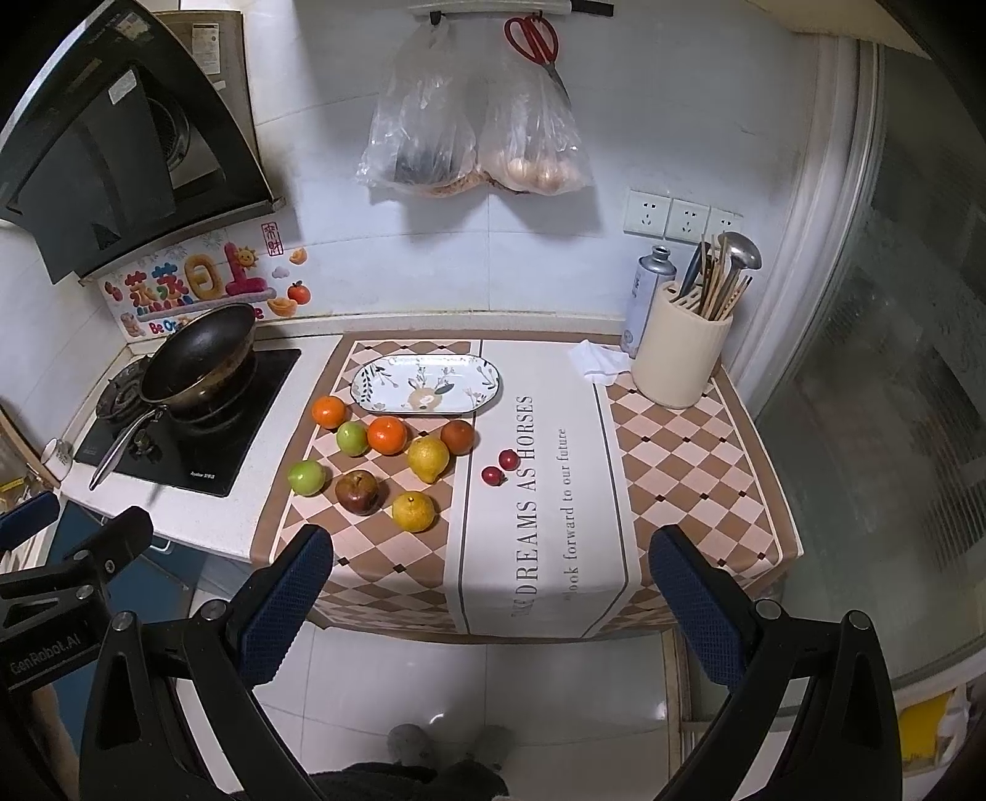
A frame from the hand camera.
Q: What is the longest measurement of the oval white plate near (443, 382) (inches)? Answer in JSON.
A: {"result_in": 11.0}
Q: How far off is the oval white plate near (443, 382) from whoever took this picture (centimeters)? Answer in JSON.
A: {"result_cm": 71.6}
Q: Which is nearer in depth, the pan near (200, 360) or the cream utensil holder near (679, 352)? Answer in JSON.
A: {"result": "cream utensil holder"}
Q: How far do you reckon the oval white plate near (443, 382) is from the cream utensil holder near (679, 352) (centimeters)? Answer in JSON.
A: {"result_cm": 43.4}
